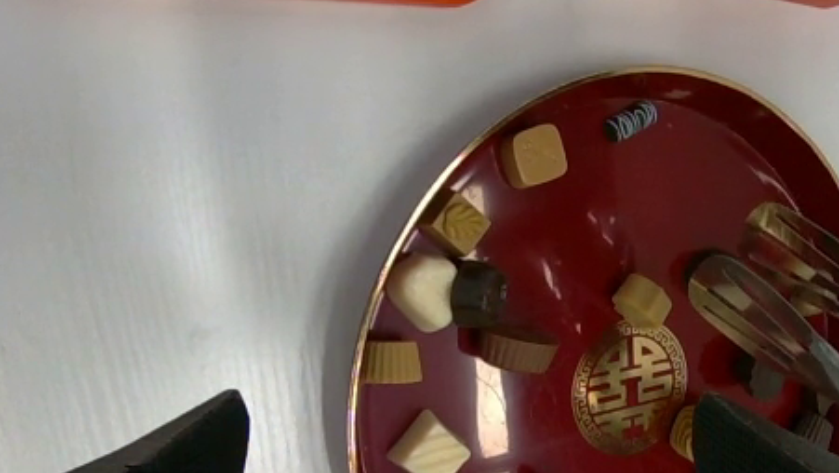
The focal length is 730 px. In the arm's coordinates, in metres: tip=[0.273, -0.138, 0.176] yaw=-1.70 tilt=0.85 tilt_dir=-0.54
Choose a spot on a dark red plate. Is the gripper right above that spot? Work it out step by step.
Dark red plate: pixel (642, 203)
Where the gripper would land: (304, 323)
Error right in the image ≈ 0.162 m
Error up in the image ≈ 0.051 m
Image right, in the arm's axes = (cos(yaw), sin(yaw)) = (cos(-1.70), sin(-1.70)) = (-0.129, -0.992)
Image up, in the arm's axes = (-sin(yaw), cos(yaw)) = (0.992, -0.129)
Move = error right · image right + error up · image up = 0.162 · (-0.129, -0.992) + 0.051 · (0.992, -0.129) = (0.030, -0.167) m
Target = tip + move = (0.273, -0.138) + (0.030, -0.167) = (0.303, -0.305) m
Distance to move = √(0.030² + (-0.167)²) = 0.170 m
Lined up (within 0.02 m)? 0.170 ≥ 0.02, so no
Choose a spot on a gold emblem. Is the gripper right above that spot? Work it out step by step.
Gold emblem: pixel (629, 380)
Where the gripper would land: (304, 323)
Error right in the image ≈ 0.159 m
Error up in the image ≈ -0.036 m
Image right, in the arm's axes = (cos(yaw), sin(yaw)) = (cos(-1.70), sin(-1.70)) = (-0.129, -0.992)
Image up, in the arm's axes = (-sin(yaw), cos(yaw)) = (0.992, -0.129)
Move = error right · image right + error up · image up = 0.159 · (-0.129, -0.992) + (-0.036) · (0.992, -0.129) = (-0.056, -0.153) m
Target = tip + move = (0.273, -0.138) + (-0.056, -0.153) = (0.217, -0.291) m
Distance to move = √((-0.056)² + (-0.153)²) = 0.163 m
Lined up (within 0.02 m)? 0.163 ≥ 0.02, so no
